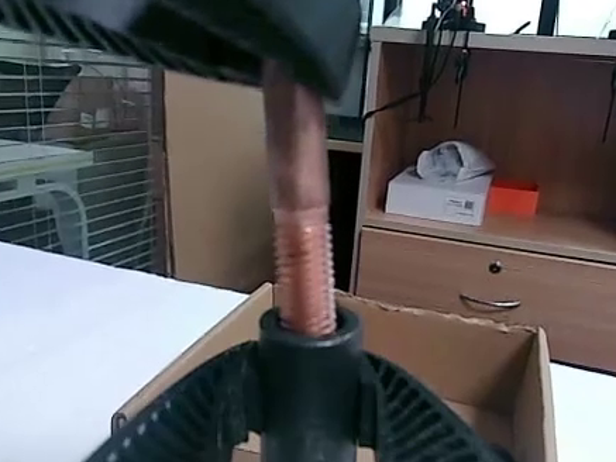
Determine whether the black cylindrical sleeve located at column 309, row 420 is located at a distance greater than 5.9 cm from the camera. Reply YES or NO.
YES
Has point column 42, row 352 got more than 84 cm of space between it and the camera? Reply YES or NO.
NO
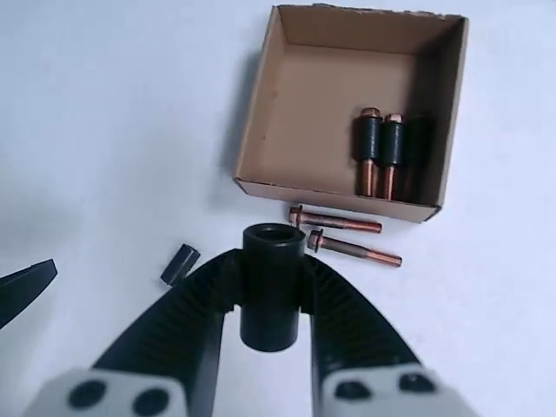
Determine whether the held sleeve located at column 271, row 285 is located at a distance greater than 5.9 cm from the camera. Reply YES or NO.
YES
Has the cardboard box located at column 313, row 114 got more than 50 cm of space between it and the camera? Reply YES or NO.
NO
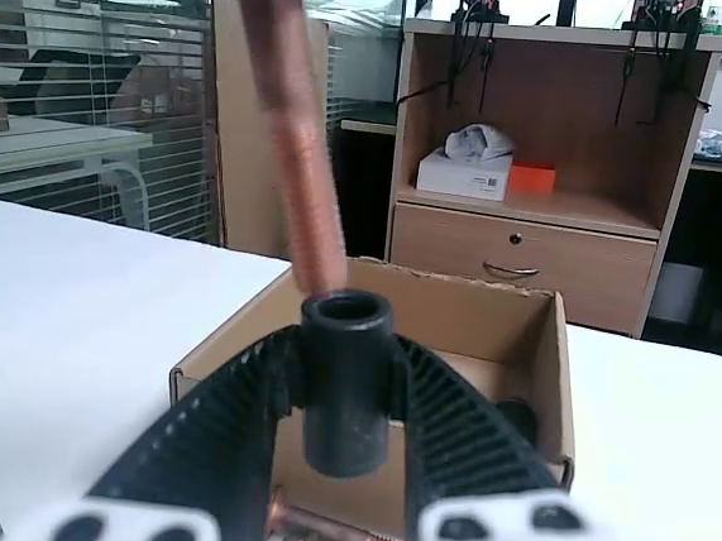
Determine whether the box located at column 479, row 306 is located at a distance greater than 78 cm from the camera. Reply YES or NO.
NO
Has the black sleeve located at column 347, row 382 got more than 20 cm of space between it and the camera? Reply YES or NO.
NO
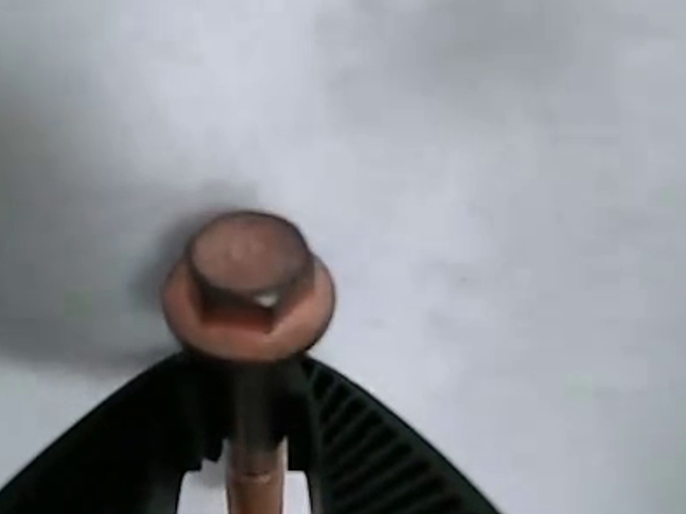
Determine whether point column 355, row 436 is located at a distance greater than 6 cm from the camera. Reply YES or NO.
YES
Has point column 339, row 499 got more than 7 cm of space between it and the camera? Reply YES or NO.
YES
